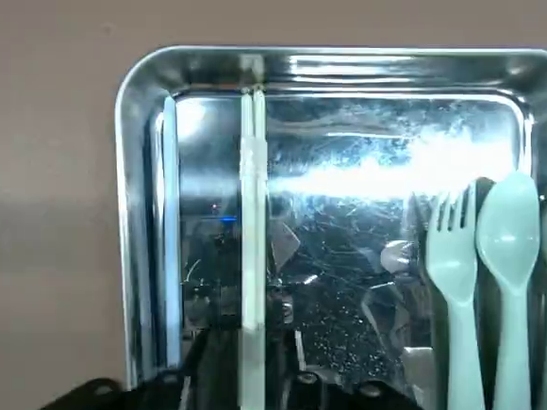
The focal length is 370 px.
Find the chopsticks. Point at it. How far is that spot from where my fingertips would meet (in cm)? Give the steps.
Where the fingertips would meet: pixel (249, 349), depth ≈ 15.6 cm
Chopsticks: pixel (250, 234), depth ≈ 16.8 cm
Forward = object depth − fingertip depth = 16.8 − 15.6 = 1.2 cm
Right of the fingertips ≈ 0.0 cm
Down from the fingertips ≈ -4.9 cm
Straight-line distance = √(forward² + right² + down²) = √(1.2² + 0.0² + (-4.9)²) = 5.0 cm
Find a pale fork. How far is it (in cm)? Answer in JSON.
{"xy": [451, 282], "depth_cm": 17.7}
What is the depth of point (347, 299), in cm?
18.0
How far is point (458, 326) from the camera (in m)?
0.17
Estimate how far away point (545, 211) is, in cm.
17.9
